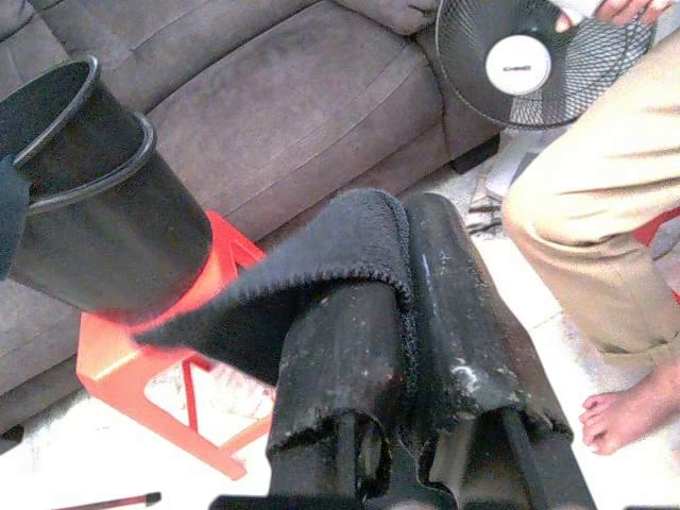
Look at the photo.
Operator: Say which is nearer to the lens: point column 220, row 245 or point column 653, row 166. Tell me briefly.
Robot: The closer one is point column 653, row 166.
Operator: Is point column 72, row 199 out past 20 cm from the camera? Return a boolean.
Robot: true
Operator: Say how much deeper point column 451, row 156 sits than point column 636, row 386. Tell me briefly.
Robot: Point column 451, row 156 is 31.9 cm farther back.
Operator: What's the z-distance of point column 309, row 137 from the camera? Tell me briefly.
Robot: Close to 85.6 cm.
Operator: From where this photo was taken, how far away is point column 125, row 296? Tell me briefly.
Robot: Roughly 58.6 cm.
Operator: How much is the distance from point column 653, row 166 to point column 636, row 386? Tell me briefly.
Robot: The distance is about 46.2 cm.
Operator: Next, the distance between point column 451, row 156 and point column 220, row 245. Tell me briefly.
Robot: That's roughly 63.4 cm.
